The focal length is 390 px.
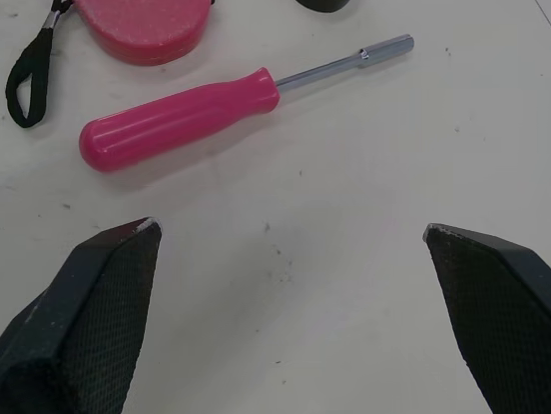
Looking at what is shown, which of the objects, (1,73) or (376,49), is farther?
(376,49)

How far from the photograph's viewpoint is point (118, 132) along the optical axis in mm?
149

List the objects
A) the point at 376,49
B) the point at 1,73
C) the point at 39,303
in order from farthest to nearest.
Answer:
the point at 376,49 > the point at 1,73 > the point at 39,303

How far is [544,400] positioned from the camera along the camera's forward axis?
63 millimetres

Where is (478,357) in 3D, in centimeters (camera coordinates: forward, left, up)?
(8.0, -4.1, -3.1)

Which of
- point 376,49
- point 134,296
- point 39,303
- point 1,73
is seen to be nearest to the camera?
point 39,303

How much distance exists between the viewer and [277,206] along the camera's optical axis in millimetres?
182

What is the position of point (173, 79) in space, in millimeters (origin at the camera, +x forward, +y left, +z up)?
(176, 47, 58)

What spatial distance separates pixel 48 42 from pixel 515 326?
0.610ft

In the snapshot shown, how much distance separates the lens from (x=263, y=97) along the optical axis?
0.567 feet

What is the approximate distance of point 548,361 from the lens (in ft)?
0.202

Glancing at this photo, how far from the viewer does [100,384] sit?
0.064 meters

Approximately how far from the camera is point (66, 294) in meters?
0.061

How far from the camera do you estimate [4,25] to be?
0.159 m

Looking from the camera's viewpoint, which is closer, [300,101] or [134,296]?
[134,296]

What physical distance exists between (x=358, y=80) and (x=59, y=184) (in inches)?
5.91

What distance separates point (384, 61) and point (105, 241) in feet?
0.596

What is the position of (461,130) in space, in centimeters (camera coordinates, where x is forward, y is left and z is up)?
(21.6, -10.3, 4.2)

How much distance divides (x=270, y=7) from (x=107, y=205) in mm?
125

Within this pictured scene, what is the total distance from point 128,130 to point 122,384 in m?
0.104

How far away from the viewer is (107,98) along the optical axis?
0.167m

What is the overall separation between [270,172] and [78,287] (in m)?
0.127
